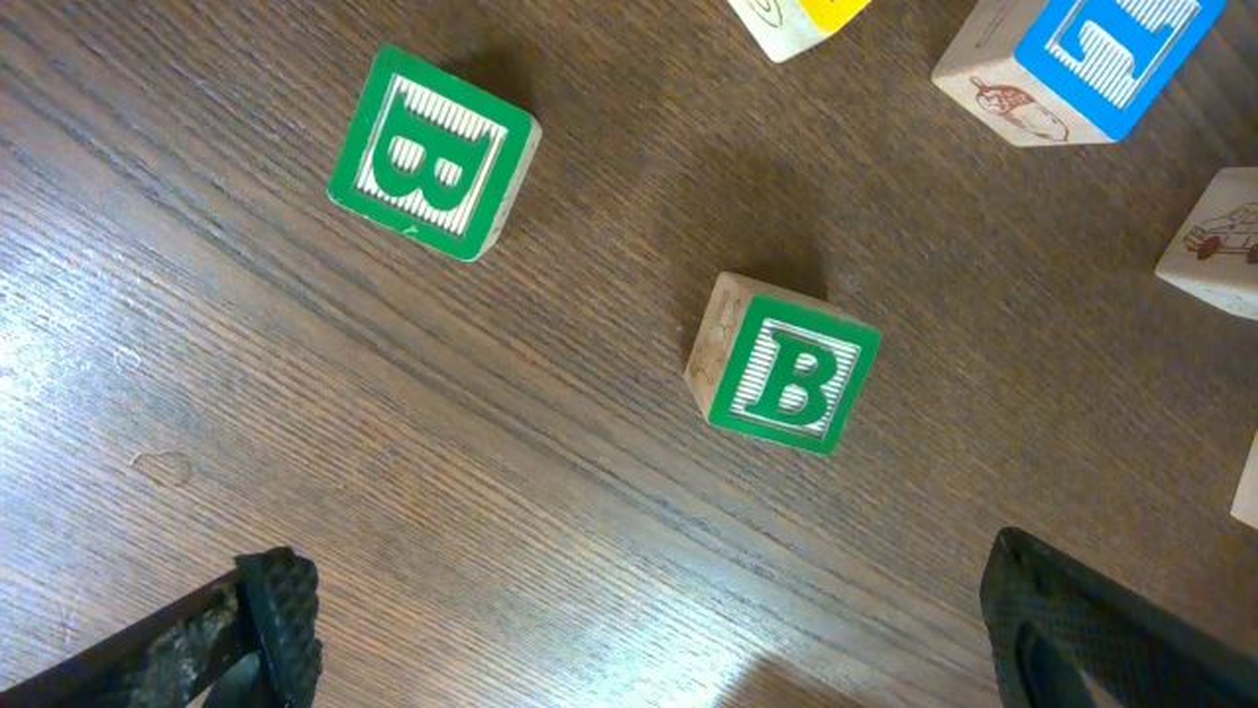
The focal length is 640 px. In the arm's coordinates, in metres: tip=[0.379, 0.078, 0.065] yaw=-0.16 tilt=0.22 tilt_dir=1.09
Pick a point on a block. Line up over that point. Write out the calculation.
Block: pixel (443, 140)
Spot straight below the gripper: (607, 415)
Error right in the image ≈ -0.032 m
Error up in the image ≈ 0.066 m
Image right, in the arm's axes = (cos(yaw), sin(yaw)) = (cos(-0.16), sin(-0.16)) = (0.987, -0.159)
Image up, in the arm's axes = (-sin(yaw), cos(yaw)) = (0.159, 0.987)
Move = error right * image right + error up * image up = -0.032 * (0.987, -0.159) + 0.066 * (0.159, 0.987) = (-0.021, 0.070) m
Goal = tip + move = (0.379, 0.078) + (-0.021, 0.070) = (0.358, 0.148) m
Length of the move = sqrt((-0.021)^2 + 0.070^2) = 0.073 m
Lined up to begin with (within 0.02 m)? 0.073 >= 0.02, so no
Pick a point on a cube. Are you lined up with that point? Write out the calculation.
Cube: pixel (1058, 67)
Spot straight below the gripper: (607, 415)
Error right in the image ≈ 0.085 m
Error up in the image ≈ 0.082 m
Image right, in the arm's axes = (cos(yaw), sin(yaw)) = (cos(-0.16), sin(-0.16)) = (0.987, -0.159)
Image up, in the arm's axes = (-sin(yaw), cos(yaw)) = (0.159, 0.987)
Move = error right * image right + error up * image up = 0.085 * (0.987, -0.159) + 0.082 * (0.159, 0.987) = (0.097, 0.067) m
Goal = tip + move = (0.379, 0.078) + (0.097, 0.067) = (0.476, 0.145) m
Length of the move = sqrt(0.097^2 + 0.067^2) = 0.118 m
Lined up (within 0.02 m)? 0.118 >= 0.02, so no
